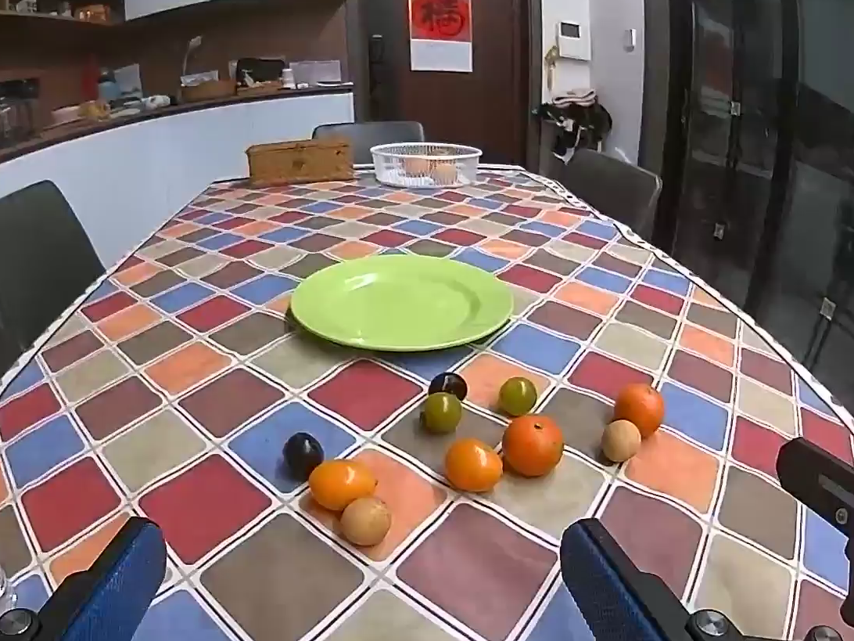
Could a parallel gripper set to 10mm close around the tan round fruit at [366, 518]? no
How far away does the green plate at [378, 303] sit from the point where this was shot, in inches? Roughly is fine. 19
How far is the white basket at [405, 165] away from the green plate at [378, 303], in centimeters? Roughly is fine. 61
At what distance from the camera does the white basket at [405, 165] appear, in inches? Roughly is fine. 38
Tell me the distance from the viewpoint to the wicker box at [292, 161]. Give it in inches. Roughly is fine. 42
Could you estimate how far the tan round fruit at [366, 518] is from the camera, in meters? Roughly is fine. 0.25
